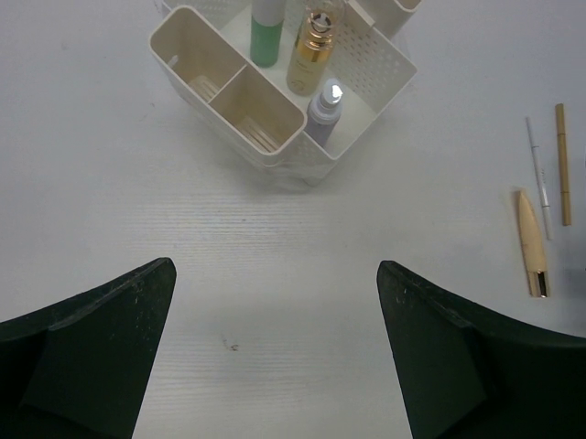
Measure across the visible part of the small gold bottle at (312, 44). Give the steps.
Real size ≈ 3.4 cm
Endpoints: (295, 39), (331, 50)
Size in the image = √((331 − 295)² + (50 − 39)²) = 38 px
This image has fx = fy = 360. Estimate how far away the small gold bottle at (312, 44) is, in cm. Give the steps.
Distance from the camera = focal length × real size ÷ size in the image = 360 × 3.4 ÷ 38 = 32.2 cm
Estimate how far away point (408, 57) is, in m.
0.425
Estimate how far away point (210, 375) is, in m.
0.354
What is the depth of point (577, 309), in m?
0.410
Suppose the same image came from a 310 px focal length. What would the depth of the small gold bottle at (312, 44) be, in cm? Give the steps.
Distance from the camera = focal length × real size ÷ size in the image = 310 × 3.4 ÷ 38 = 27.7 cm
